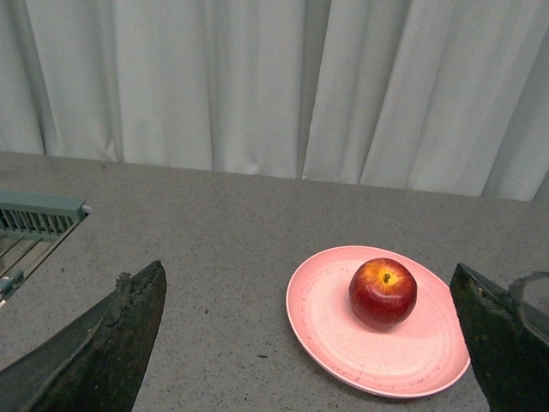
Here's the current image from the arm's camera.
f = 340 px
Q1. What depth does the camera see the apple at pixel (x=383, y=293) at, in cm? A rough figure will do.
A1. 39 cm

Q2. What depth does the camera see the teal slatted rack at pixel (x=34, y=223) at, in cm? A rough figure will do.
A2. 65 cm

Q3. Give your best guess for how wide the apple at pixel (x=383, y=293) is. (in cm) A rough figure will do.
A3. 8 cm

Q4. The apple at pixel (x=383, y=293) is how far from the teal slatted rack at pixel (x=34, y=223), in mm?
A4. 643 mm

